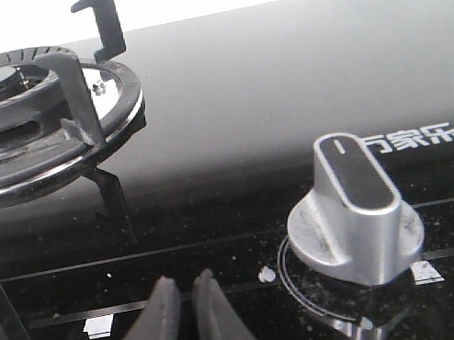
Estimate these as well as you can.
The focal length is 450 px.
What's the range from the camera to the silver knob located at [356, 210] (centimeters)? About 13.4 cm
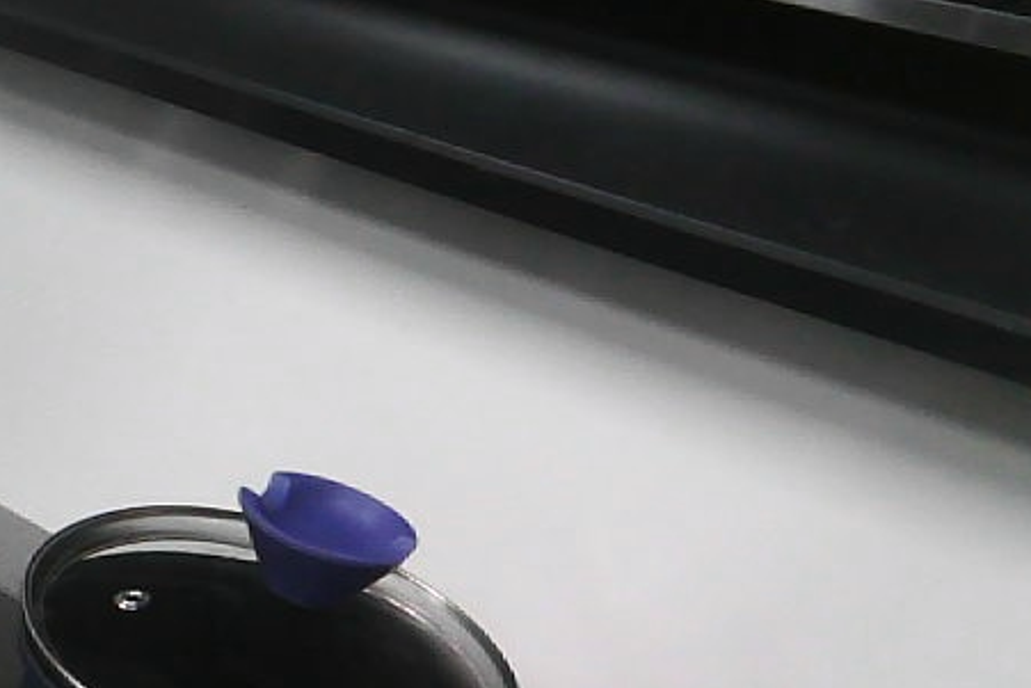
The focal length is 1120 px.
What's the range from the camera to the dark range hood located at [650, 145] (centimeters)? About 52.9 cm
